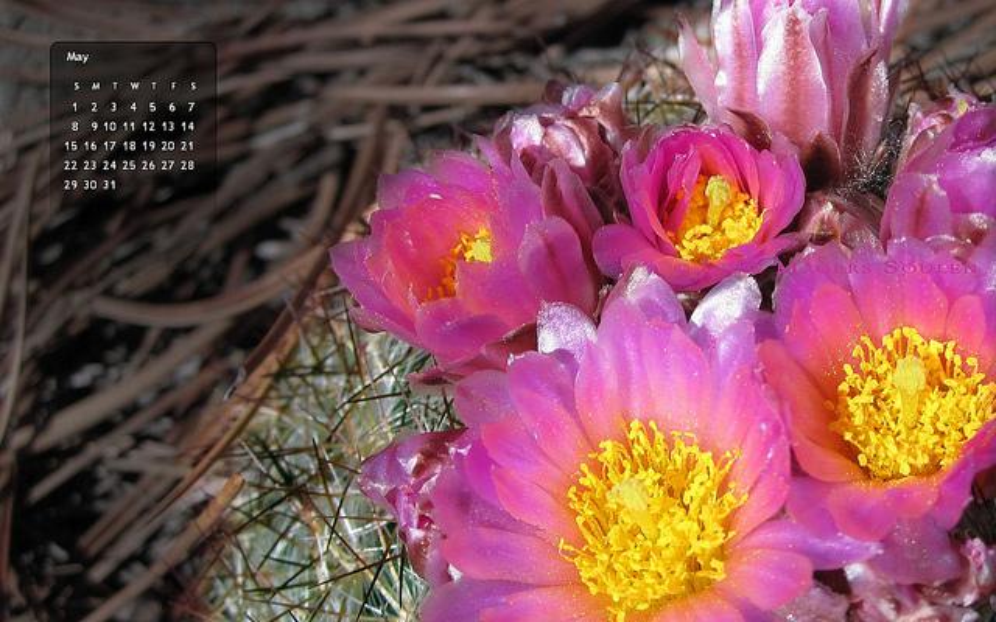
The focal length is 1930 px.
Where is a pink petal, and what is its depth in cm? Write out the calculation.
Pixel: (506, 557)
Edge pixels: (442, 543), (576, 571)
Span in pixels = √((576 - 442)² + (571 - 543)²) = 137 px
Physical span ≈ 1.5 cm
Distance from the camera = focal length · physical span / span in pixels = 1930 · 1.5 / 137 = 21.1 cm
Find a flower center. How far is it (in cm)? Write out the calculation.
Pixel: (716, 220)
Edge pixels: (682, 257), (743, 193)
Span in pixels = √((743 - 682)² + (257 - 193)²) = 88 px
Physical span ≈ 1.1 cm
Distance from the camera = focal length · physical span / span in pixels = 1930 · 1.1 / 88 = 24.1 cm
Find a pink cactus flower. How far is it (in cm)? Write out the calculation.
Pixel: (472, 258)
Edge pixels: (350, 290), (599, 221)
Span in pixels = √((599 - 350)² + (290 - 221)²) = 258 px
Physical span ≈ 3.1 cm
Distance from the camera = focal length · physical span / span in pixels = 1930 · 3.1 / 258 = 23.2 cm
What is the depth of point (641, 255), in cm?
22.4
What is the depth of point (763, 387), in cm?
20.4
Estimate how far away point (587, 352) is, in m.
0.217
